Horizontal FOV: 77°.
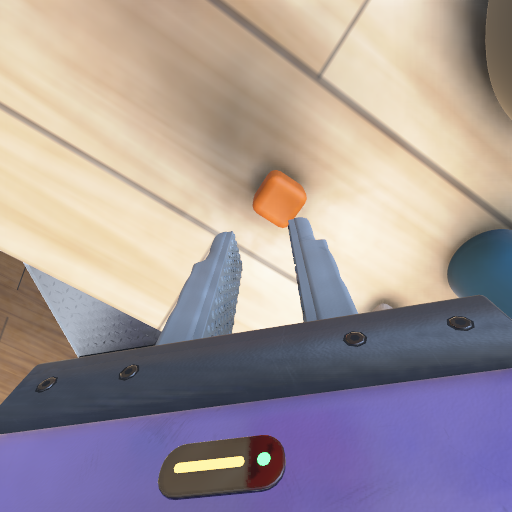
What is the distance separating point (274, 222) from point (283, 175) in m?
0.030

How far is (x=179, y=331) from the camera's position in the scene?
10.1cm

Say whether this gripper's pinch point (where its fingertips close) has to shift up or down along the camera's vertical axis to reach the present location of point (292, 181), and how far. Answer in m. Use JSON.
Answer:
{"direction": "up", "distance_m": 0.040}

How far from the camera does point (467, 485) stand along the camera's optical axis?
0.127 ft

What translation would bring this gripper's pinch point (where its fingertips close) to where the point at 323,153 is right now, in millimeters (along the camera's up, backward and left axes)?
(60, -24, -39)

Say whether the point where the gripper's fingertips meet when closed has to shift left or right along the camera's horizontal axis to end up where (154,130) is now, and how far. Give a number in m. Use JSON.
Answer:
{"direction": "left", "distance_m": 0.071}

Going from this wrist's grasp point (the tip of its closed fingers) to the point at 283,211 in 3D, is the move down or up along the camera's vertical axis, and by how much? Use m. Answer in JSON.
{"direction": "up", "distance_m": 0.021}

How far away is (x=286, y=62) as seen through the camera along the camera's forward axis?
0.189 meters

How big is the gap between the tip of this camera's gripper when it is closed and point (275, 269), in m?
0.065

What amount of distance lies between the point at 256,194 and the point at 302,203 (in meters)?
0.031

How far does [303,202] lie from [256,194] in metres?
0.031

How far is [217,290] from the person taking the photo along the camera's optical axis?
4.91 inches

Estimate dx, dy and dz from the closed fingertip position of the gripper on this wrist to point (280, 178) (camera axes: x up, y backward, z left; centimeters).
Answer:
(4.0, -0.7, -1.0)

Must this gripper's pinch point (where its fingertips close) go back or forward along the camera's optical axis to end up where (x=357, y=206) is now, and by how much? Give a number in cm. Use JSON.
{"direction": "forward", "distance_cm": 3.9}

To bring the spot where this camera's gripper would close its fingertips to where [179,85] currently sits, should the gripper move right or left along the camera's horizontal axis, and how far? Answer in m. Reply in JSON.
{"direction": "left", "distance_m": 0.052}

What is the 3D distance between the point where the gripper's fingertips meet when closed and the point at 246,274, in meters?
0.069

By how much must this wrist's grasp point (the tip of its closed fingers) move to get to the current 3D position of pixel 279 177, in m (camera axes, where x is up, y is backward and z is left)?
(0.040, -0.008, -0.009)

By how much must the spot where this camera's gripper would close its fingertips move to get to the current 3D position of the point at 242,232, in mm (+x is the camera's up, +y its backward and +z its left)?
(10, -50, 15)

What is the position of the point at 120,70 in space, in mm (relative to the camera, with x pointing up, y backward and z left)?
(112, -194, 82)

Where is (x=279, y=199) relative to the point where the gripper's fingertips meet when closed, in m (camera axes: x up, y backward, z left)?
(0.028, -0.010, -0.009)
